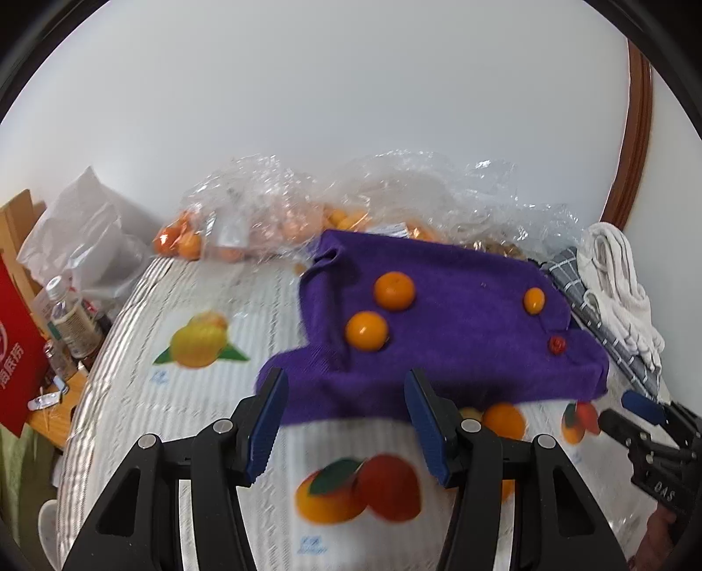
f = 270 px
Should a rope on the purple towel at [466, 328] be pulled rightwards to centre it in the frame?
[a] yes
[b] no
b
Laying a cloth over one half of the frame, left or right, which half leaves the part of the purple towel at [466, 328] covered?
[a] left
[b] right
b
